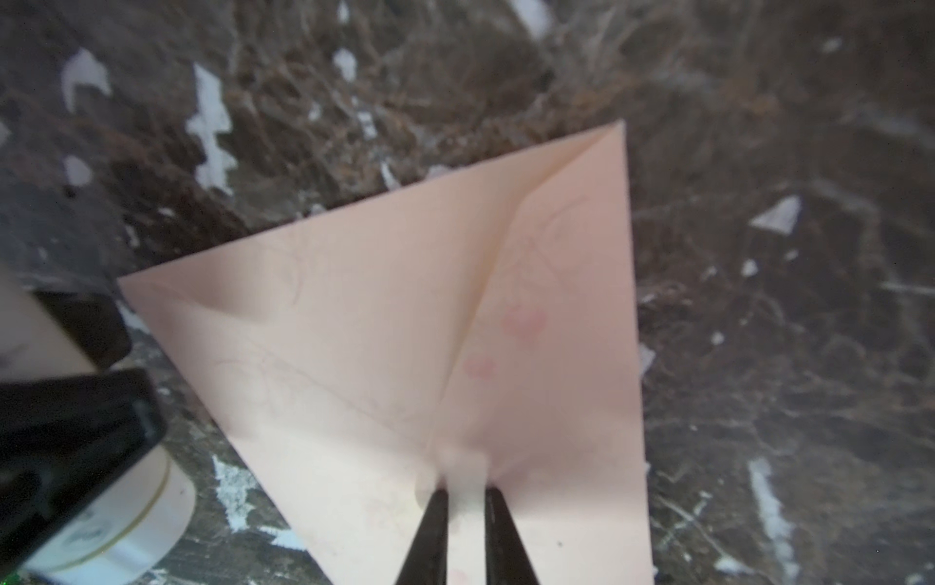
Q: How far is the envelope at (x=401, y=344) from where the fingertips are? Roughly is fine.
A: About 0.05 m straight-line.
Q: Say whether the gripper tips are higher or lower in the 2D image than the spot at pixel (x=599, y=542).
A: In the 2D image, the gripper tips appear higher than the spot at pixel (x=599, y=542).
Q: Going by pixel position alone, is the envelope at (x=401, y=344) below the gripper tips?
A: No.
